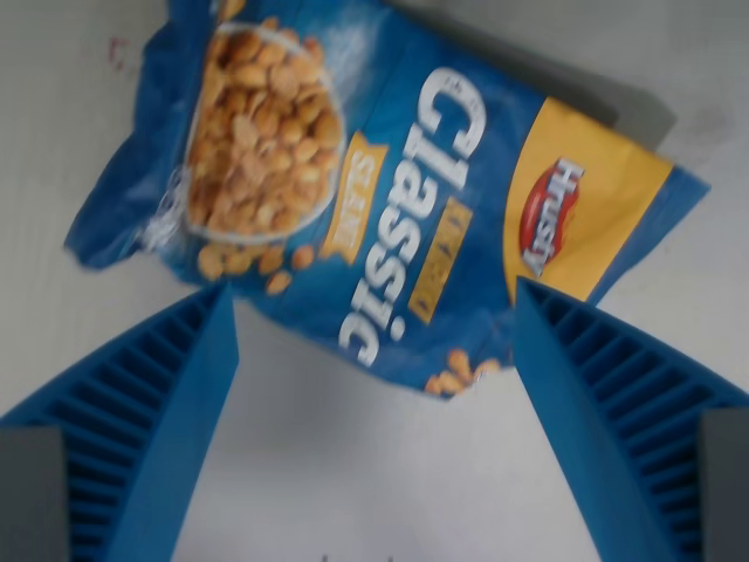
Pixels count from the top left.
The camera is 303 mm above the table.
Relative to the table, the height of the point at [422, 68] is 16 mm.
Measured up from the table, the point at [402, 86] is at 17 mm.
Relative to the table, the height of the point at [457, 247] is 23 mm.
